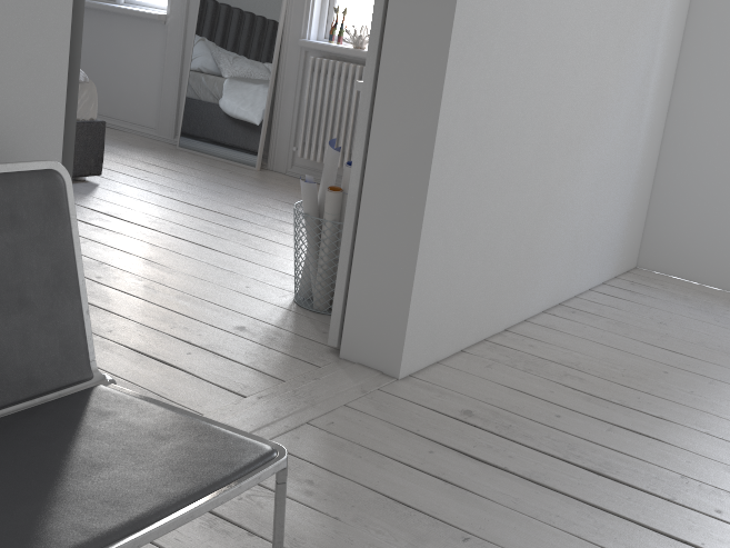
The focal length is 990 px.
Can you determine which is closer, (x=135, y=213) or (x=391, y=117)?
(x=391, y=117)

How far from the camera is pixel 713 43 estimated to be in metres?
4.53

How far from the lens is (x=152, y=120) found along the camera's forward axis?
6.58 metres

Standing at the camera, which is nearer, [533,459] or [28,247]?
[28,247]

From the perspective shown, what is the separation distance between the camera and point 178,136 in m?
6.47

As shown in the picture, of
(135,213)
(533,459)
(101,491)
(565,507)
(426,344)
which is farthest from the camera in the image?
(135,213)

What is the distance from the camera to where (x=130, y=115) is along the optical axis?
22.0 feet

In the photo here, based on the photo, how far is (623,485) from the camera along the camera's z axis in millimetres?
2550

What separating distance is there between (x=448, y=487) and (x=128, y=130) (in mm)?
4869

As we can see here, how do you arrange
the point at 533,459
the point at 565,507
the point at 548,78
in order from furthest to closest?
the point at 548,78, the point at 533,459, the point at 565,507

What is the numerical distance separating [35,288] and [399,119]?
155cm

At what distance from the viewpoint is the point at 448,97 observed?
283 cm

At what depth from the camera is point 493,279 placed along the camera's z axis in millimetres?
3450

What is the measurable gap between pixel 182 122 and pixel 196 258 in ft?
8.19

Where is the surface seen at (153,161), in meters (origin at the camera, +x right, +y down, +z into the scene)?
(-1.24, -0.66, 5.82)

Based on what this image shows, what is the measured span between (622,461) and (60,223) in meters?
1.72

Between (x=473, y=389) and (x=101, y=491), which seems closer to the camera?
(x=101, y=491)

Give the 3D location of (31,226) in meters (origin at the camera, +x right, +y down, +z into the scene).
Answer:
(-0.52, -0.07, 1.54)

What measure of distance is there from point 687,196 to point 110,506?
13.1ft

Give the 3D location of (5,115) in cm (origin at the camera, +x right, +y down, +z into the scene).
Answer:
(-58, -26, 161)

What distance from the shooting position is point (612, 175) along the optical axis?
4.25 metres

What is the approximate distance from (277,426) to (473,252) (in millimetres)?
992

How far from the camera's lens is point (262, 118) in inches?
233
